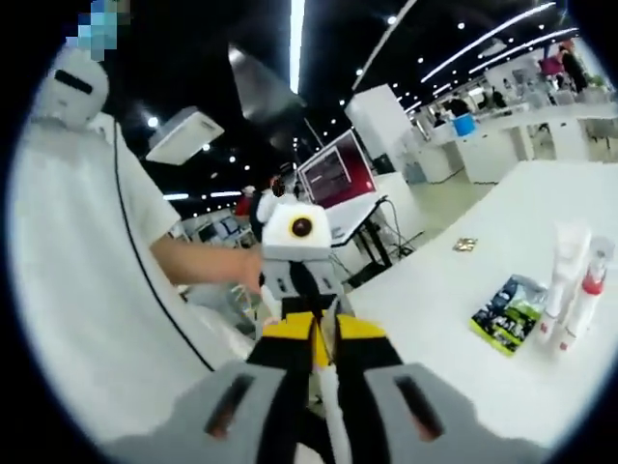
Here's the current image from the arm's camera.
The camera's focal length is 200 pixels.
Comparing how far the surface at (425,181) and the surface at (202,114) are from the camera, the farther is the surface at (425,181).
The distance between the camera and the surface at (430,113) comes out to 3.9 m.
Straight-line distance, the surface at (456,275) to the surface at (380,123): 4.4 m.
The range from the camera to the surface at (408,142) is 3.6 m.
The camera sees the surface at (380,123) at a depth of 4.0 m.
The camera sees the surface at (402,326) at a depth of 0.4 m.
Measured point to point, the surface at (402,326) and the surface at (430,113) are 5.3 m apart.
